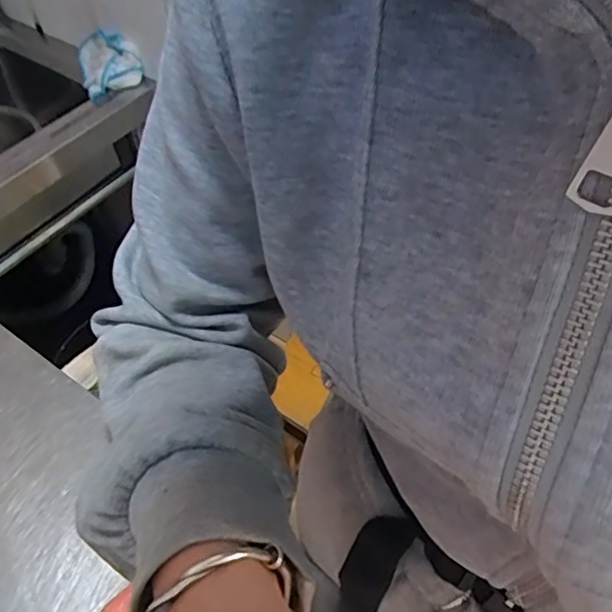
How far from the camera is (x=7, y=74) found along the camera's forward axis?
1.076 metres

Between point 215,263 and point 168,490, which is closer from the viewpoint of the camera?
point 168,490

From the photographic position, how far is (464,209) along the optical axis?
174mm

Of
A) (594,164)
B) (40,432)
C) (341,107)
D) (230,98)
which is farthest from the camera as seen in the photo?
(40,432)

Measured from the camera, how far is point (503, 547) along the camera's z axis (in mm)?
242

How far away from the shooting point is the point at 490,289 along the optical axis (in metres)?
0.162

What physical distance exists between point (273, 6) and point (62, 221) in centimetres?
103.6

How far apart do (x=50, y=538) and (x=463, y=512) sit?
407 millimetres

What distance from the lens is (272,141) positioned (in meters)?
0.202

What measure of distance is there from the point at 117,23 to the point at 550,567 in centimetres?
104.7

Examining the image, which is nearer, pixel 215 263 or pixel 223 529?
pixel 223 529

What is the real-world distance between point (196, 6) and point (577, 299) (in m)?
0.167

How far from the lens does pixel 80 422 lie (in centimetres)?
57.8

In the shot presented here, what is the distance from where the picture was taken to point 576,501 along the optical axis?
13.9 cm

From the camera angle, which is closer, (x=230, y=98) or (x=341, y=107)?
(x=341, y=107)

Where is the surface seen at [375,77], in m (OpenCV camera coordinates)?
(0.022, -0.072, 0.177)

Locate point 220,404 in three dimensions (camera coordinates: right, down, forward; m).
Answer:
(-0.041, 0.047, 0.271)

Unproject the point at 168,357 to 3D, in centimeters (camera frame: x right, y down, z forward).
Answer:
(-7.2, 2.7, 29.7)

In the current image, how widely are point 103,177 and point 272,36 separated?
1015 millimetres

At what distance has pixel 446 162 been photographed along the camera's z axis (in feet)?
0.580

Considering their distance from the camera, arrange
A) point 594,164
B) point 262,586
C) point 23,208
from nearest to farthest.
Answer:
point 594,164 < point 262,586 < point 23,208

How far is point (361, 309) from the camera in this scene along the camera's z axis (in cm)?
19.8

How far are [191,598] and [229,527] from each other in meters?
0.027
